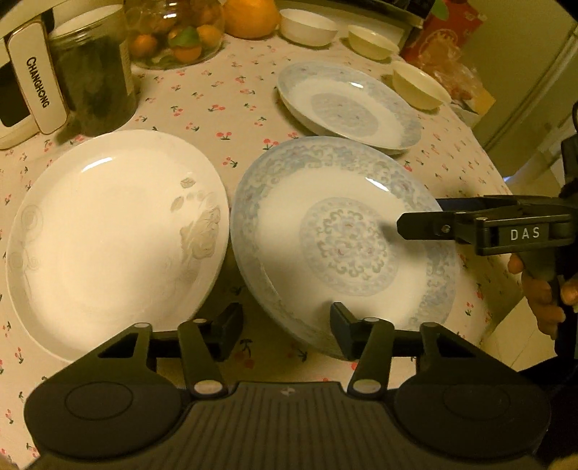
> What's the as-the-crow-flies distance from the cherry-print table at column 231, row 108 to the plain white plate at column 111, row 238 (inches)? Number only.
6.7
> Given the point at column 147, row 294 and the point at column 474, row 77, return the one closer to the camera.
point at column 147, row 294
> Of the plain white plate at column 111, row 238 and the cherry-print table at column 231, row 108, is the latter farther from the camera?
Yes.
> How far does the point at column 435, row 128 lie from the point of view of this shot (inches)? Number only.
13.1
